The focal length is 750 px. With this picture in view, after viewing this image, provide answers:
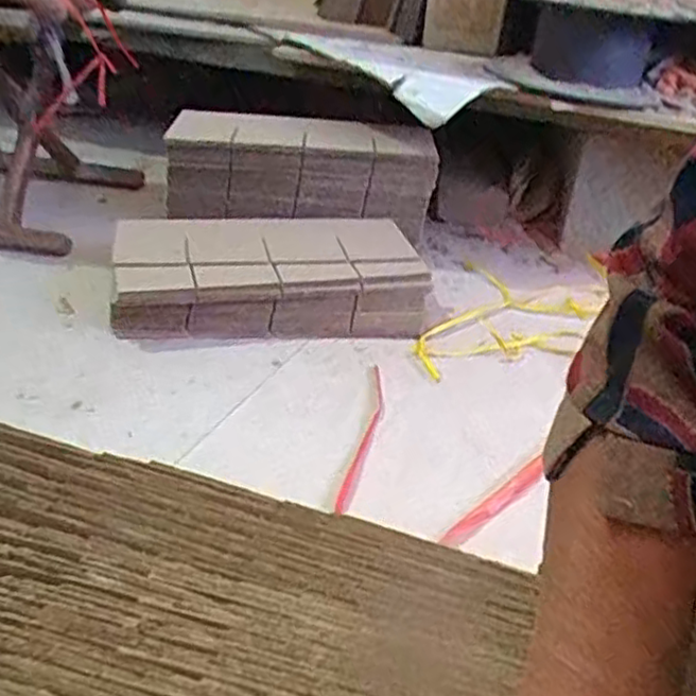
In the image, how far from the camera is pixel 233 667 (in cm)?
32.9

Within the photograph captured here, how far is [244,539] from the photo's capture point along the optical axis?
0.392 metres

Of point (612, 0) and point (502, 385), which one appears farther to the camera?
point (612, 0)

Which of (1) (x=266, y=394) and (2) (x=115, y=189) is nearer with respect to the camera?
(1) (x=266, y=394)

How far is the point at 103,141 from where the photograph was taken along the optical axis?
1.179 meters

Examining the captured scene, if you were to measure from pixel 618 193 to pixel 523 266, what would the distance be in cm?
16.7

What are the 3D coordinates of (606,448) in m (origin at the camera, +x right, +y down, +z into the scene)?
(0.099, 0.039, 0.287)

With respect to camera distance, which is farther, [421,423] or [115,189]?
[115,189]

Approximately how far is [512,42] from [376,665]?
90.6cm

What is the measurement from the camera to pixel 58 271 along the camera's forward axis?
0.914m

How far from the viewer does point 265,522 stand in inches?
15.93

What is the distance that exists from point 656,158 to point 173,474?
2.780 feet

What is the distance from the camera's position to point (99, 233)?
94.4 centimetres

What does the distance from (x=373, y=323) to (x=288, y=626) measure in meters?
0.507

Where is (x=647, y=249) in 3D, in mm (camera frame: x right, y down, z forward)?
(123, -40, 305)

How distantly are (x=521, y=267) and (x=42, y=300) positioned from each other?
2.014ft

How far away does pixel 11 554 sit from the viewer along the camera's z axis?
371 millimetres

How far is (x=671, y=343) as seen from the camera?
0.908 ft

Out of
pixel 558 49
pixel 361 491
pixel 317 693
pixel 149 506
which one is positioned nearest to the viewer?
pixel 317 693

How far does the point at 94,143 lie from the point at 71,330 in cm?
49.3

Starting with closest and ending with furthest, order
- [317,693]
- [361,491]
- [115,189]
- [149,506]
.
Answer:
[317,693], [149,506], [361,491], [115,189]

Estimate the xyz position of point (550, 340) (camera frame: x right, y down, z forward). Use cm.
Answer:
(22.6, -0.9, 83.3)

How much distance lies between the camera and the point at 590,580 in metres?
0.276
